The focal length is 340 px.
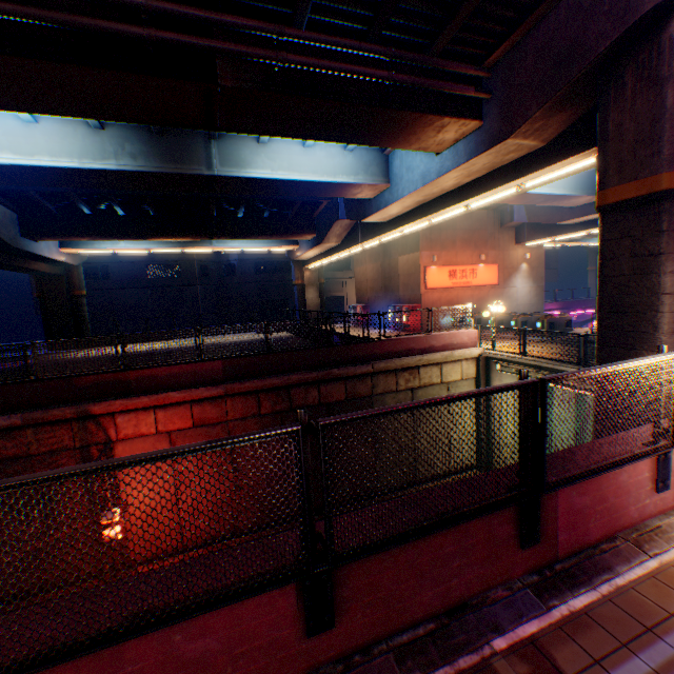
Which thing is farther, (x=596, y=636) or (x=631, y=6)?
(x=631, y=6)

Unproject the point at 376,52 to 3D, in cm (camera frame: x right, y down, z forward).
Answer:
(94, -679, 803)

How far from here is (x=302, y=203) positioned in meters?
22.8

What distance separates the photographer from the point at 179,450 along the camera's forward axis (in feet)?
7.02

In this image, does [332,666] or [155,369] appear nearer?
[332,666]

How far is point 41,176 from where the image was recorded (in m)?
11.4

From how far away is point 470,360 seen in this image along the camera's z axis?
16438 millimetres

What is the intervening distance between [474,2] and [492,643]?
10.9 m

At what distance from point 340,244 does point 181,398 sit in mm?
16567

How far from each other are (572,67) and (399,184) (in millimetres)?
7169

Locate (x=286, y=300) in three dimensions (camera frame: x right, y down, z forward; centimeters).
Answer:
(-733, -533, 4941)

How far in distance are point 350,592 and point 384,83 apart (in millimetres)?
10357

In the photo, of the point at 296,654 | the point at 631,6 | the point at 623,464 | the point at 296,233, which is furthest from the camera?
the point at 296,233

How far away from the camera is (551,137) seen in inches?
360

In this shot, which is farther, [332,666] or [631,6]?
[631,6]

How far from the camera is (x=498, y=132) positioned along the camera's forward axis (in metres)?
9.15

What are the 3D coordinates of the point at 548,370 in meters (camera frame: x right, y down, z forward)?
(8.44, 1.33, 13.47)

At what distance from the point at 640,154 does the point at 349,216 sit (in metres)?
13.9

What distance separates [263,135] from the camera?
9.55 m

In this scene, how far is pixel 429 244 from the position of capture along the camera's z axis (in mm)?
24500

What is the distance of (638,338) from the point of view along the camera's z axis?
23.5 ft

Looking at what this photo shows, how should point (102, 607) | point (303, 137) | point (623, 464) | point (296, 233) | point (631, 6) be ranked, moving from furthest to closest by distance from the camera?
1. point (296, 233)
2. point (303, 137)
3. point (631, 6)
4. point (623, 464)
5. point (102, 607)

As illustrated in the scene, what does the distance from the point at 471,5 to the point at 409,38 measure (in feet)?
5.00
